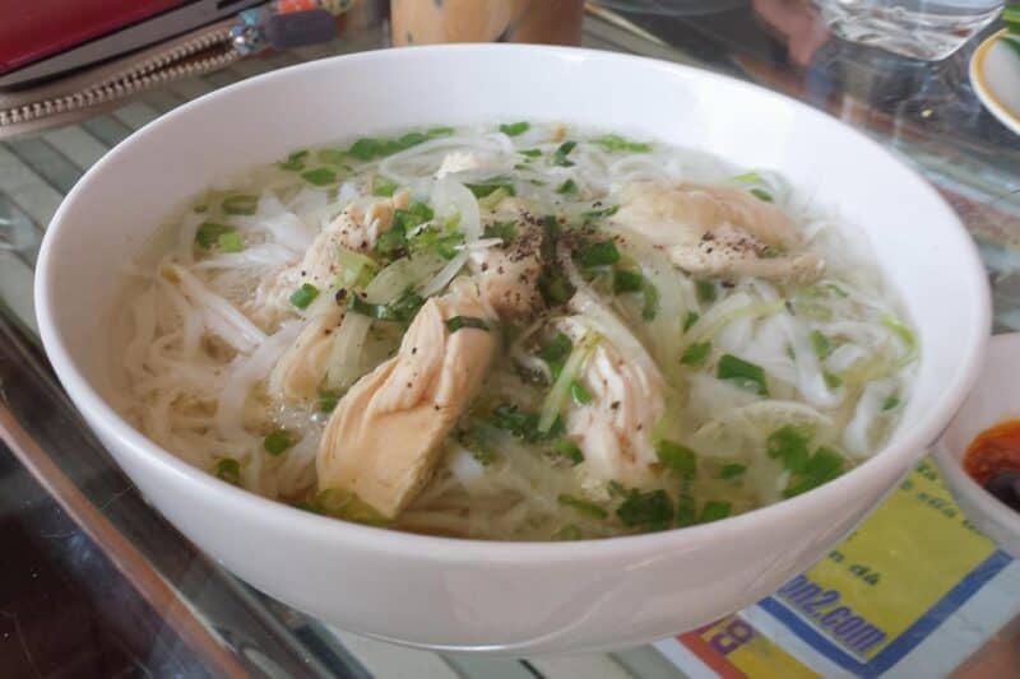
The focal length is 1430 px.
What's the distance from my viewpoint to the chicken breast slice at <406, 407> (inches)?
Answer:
Estimated at 11.4 inches.
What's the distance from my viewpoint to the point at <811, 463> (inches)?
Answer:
Estimated at 11.8 inches.
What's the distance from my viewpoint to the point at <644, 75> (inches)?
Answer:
Estimated at 15.9 inches.
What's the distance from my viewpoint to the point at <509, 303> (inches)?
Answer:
Estimated at 12.4 inches.
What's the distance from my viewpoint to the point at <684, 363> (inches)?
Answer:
Estimated at 12.5 inches.
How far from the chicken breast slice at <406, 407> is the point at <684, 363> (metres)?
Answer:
My estimate is 0.067 metres.
